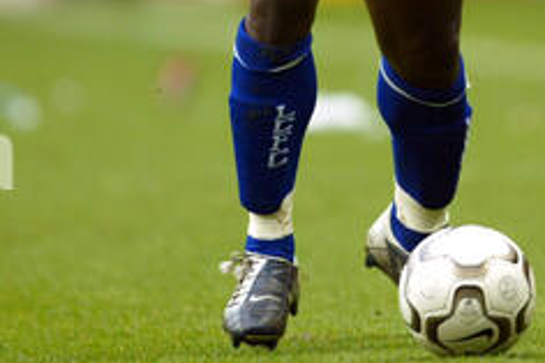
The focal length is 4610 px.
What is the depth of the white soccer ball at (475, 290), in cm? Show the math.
Endpoints: (398, 289), (535, 289)
Real size ≈ 30.6 cm
Size in the image = 535 − 398 = 137 px
Distance = focal length × real size ÷ size in the image = 4610 × 30.6 ÷ 137 = 1029.7 cm
